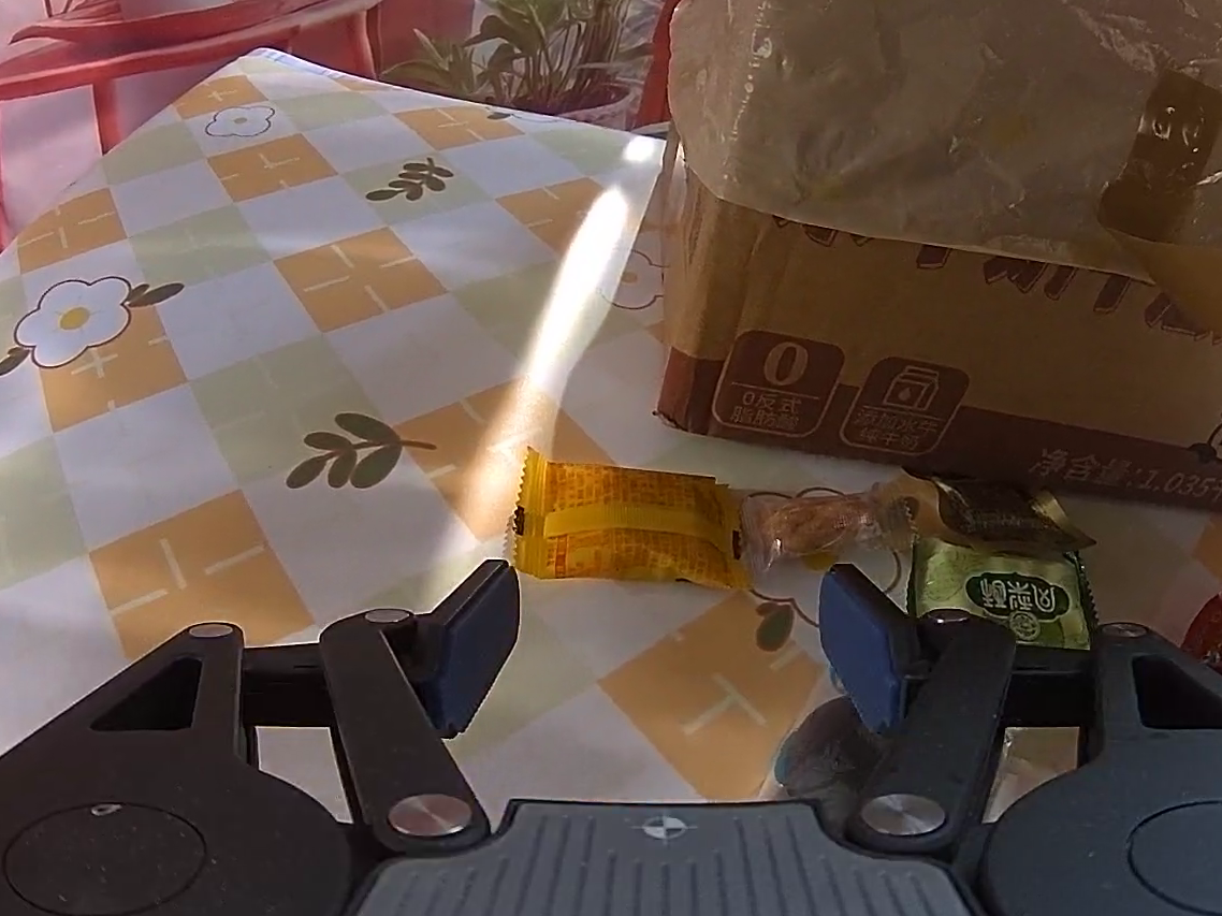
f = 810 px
<question>Figure out the length of the yellow packet at (582, 518). A rough figure will do.</question>
<answer>7 centimeters</answer>
<question>How far into the scene is the green packet at (1042, 595), counting from the camera? A rough figure will do.</question>
<answer>23 centimeters</answer>
<question>Depth of the yellow packet at (582, 518) from the viewer? A rough figure will do.</question>
<answer>23 centimeters</answer>
